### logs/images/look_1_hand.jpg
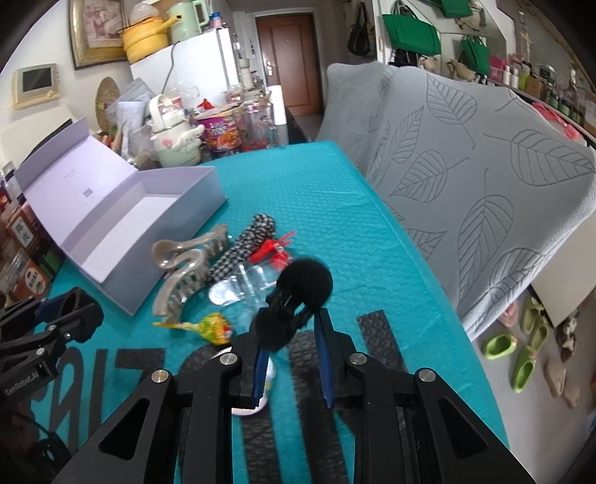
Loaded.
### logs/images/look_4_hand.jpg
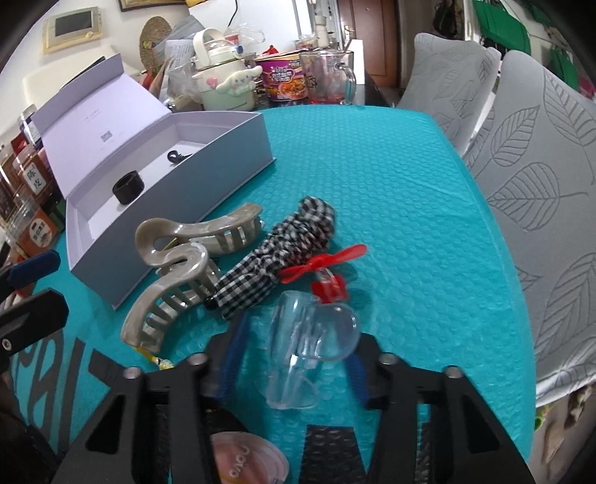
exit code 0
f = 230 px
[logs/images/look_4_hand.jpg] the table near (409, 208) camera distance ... 16.1 centimeters
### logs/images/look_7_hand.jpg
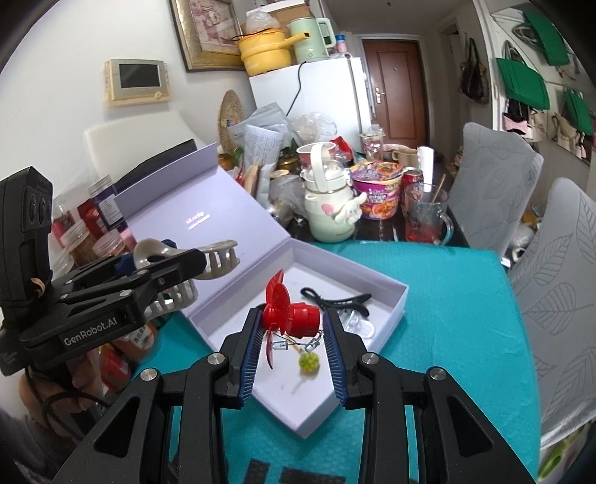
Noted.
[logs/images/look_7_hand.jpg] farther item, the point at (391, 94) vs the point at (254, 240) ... the point at (391, 94)
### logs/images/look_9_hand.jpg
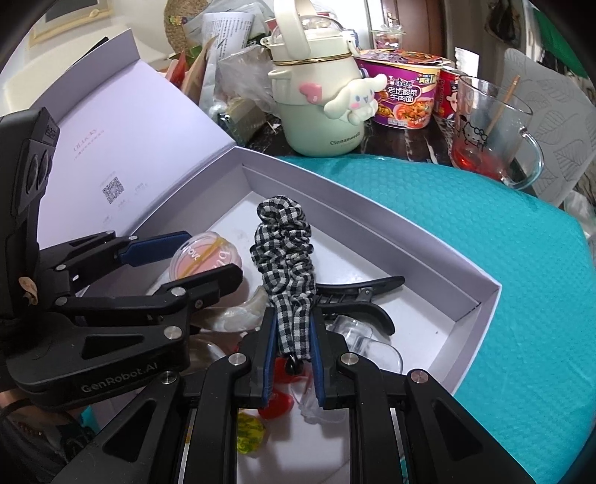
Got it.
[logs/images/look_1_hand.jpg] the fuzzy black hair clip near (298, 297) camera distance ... 9.7 centimeters
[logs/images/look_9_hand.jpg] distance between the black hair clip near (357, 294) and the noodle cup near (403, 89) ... 26.2 centimeters
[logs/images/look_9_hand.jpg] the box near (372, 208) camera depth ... 11.9 centimeters
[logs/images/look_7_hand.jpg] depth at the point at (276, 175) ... 56.1 centimeters
